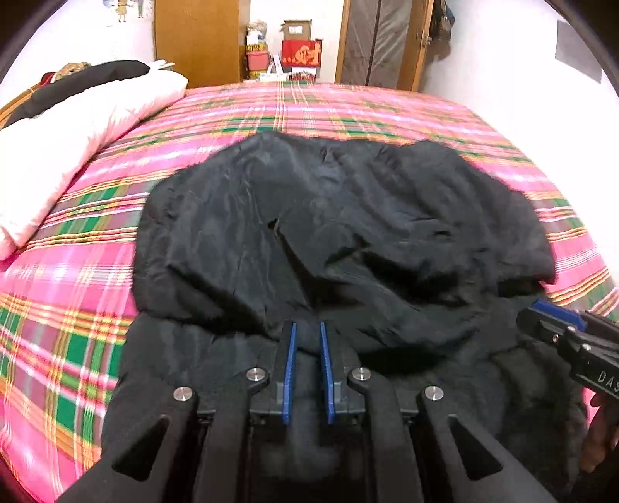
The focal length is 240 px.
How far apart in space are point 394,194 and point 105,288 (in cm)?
30.3

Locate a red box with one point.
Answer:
(302, 52)

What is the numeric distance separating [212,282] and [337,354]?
0.093m

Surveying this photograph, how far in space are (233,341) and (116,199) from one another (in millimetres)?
339

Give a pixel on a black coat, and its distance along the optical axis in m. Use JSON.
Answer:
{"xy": [341, 232], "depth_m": 0.131}

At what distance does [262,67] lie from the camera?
5.306ft

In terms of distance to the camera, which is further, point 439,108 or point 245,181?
point 439,108

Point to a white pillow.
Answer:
(58, 147)

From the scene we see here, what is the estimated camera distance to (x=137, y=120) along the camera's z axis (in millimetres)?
518

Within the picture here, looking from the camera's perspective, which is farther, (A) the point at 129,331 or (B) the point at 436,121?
(B) the point at 436,121

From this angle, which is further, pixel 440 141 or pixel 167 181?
pixel 440 141

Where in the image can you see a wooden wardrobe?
(197, 39)

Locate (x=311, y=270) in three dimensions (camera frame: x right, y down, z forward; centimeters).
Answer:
(0.3, 0.2, 12.6)

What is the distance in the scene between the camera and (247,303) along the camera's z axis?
139mm

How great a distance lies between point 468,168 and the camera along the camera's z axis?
192 mm

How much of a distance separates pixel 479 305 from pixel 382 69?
3.124 meters

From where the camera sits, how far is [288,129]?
0.439 meters

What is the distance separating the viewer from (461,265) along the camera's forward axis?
0.129m

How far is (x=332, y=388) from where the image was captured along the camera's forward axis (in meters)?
0.068

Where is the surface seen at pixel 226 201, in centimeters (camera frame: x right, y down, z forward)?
(-6.0, -4.9, 16.6)

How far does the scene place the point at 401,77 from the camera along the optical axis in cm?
192.6
